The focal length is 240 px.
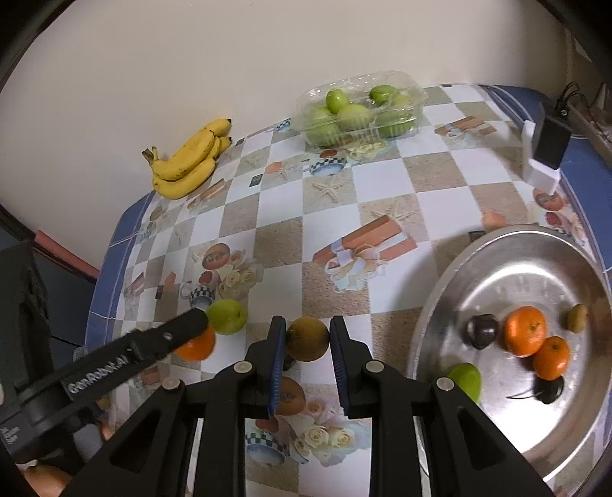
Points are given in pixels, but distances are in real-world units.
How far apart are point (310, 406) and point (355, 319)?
89 mm

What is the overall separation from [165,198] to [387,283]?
0.518 metres

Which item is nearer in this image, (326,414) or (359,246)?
(326,414)

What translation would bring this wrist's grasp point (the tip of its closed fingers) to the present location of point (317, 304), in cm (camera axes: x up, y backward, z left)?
(-0.2, -9.0, -1.0)

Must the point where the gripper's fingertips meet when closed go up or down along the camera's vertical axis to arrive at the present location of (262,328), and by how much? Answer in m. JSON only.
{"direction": "down", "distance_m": 0.031}

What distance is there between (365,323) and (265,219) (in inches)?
7.04

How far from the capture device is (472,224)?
18.4 centimetres

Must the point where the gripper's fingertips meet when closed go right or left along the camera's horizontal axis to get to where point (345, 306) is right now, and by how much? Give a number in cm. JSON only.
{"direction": "right", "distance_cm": 3.6}

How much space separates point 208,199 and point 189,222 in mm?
52

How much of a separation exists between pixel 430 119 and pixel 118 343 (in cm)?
40.2

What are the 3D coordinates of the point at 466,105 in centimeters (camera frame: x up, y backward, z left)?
(25.2, -24.3, -25.7)

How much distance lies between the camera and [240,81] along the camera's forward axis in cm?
32.3

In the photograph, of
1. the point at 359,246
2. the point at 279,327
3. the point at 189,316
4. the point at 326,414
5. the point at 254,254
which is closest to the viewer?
the point at 279,327

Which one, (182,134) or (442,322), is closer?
(442,322)

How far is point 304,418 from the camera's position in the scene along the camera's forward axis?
6.95 inches

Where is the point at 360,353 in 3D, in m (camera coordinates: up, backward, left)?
(-0.036, -0.088, -0.022)

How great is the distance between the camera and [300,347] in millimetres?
115

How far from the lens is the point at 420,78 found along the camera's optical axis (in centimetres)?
27.7

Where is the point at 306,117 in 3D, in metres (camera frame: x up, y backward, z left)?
(0.210, -0.291, -0.003)

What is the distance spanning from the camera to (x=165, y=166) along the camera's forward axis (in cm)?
38.8

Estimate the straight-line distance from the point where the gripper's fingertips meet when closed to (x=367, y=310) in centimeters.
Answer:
8.7

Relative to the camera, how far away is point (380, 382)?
0.069 meters

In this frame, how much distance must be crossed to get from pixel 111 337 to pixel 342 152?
0.564m

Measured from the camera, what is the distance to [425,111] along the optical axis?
0.269 meters

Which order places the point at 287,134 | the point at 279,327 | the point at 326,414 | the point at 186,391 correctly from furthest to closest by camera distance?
the point at 287,134, the point at 326,414, the point at 279,327, the point at 186,391

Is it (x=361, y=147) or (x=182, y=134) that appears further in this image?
(x=182, y=134)

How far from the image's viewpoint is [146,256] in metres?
0.398
